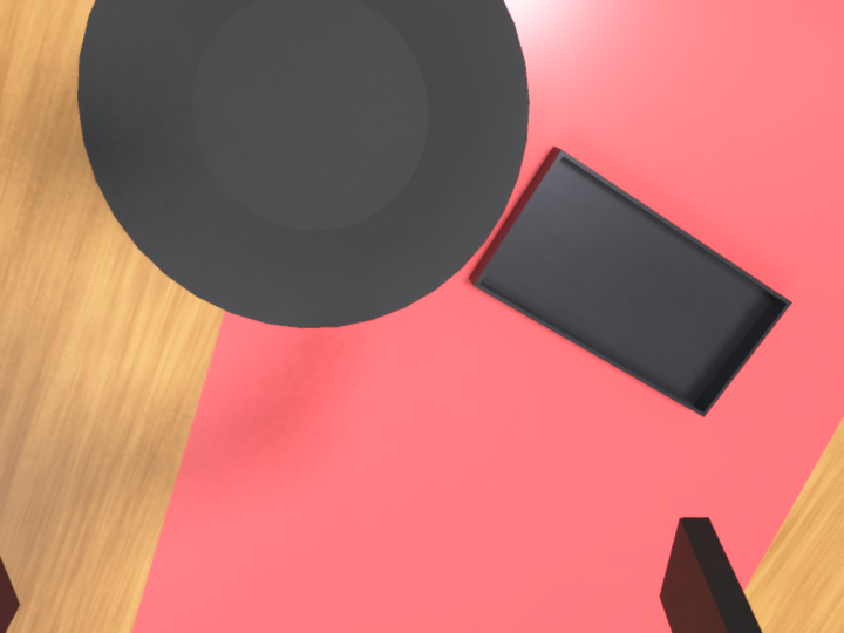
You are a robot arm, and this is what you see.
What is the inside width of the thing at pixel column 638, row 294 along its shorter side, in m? ~0.057 meters.
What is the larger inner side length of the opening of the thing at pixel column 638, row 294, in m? ~0.118 meters.
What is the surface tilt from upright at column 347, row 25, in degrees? ~90 deg.
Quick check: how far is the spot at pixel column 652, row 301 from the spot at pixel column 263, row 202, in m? ~0.162 meters.
